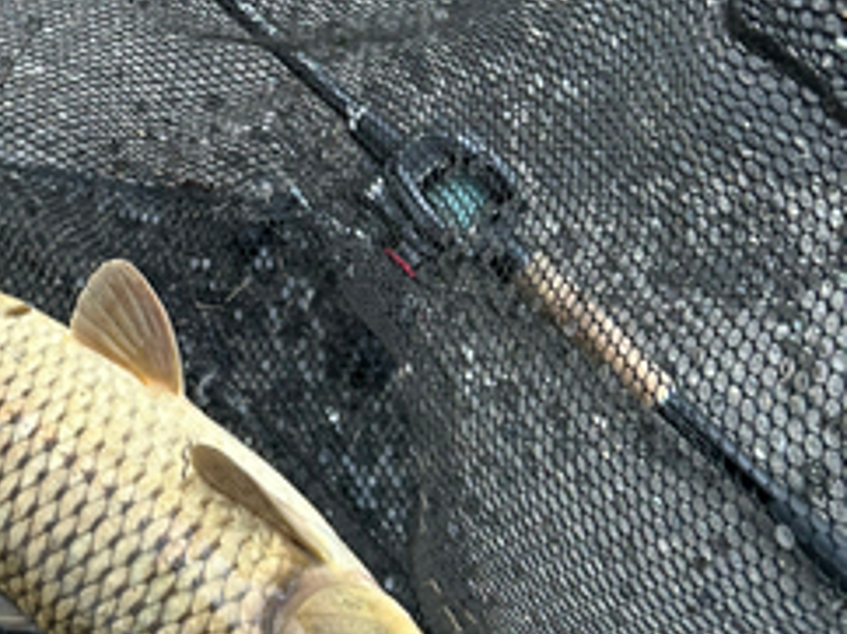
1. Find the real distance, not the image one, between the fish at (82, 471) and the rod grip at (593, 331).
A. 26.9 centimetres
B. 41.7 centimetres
A
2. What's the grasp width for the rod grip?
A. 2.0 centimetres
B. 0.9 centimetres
A
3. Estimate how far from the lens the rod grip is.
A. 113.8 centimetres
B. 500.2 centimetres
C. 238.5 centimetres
A
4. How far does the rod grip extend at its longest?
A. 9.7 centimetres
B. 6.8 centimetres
A
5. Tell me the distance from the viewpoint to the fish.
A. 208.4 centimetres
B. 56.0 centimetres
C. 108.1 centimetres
C
